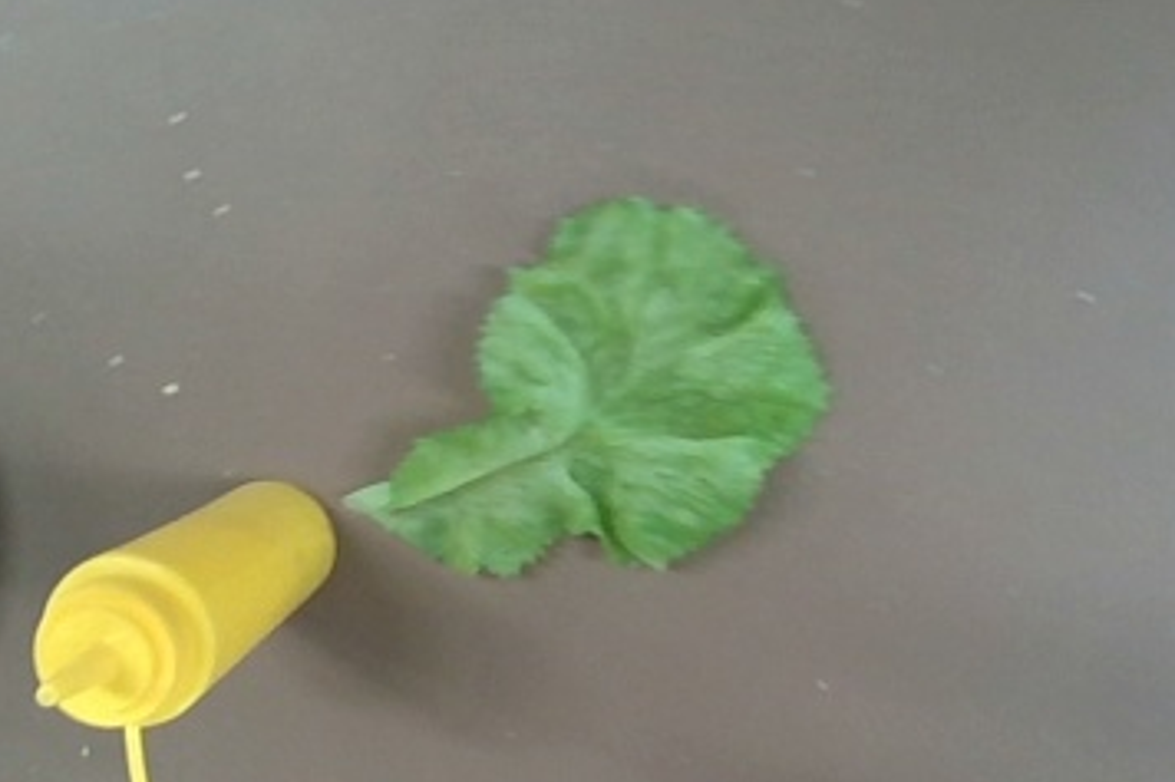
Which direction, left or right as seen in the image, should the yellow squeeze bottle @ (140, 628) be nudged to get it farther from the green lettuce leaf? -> Left
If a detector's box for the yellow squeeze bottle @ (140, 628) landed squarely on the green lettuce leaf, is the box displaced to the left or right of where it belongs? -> Right
